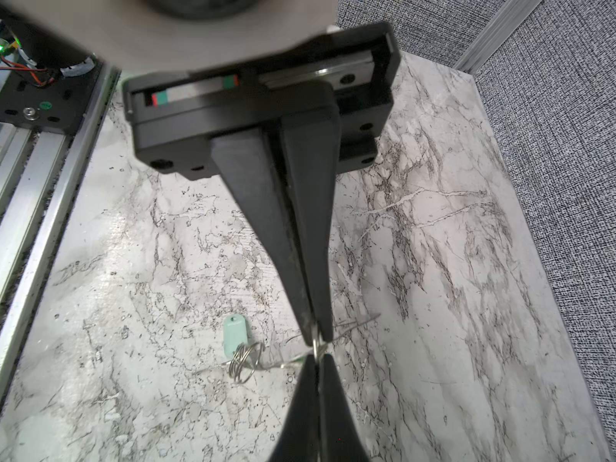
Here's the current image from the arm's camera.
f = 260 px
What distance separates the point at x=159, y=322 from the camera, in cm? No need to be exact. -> Roughly 27 cm
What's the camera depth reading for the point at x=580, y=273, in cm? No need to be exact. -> Roughly 44 cm
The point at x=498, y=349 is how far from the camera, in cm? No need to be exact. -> Roughly 37 cm
